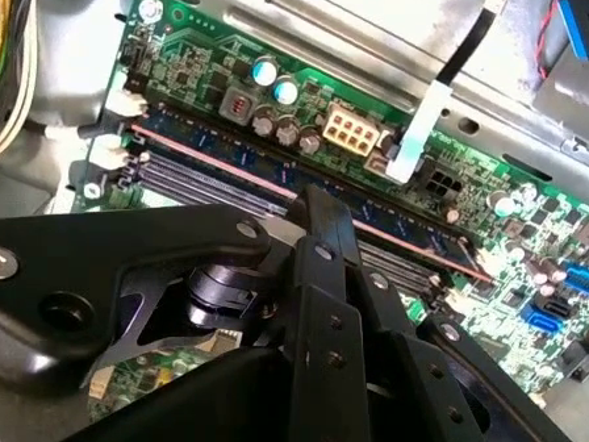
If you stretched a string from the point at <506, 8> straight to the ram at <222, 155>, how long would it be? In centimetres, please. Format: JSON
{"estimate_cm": 11.7}
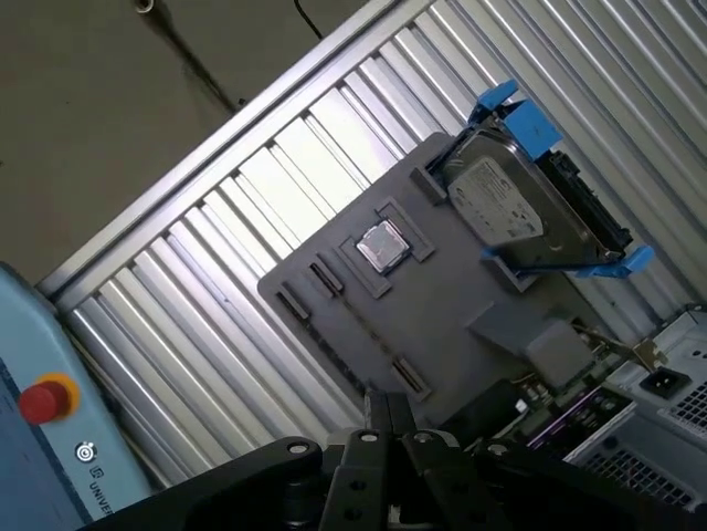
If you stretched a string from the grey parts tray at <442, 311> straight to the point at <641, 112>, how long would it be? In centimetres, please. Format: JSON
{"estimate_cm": 24.4}
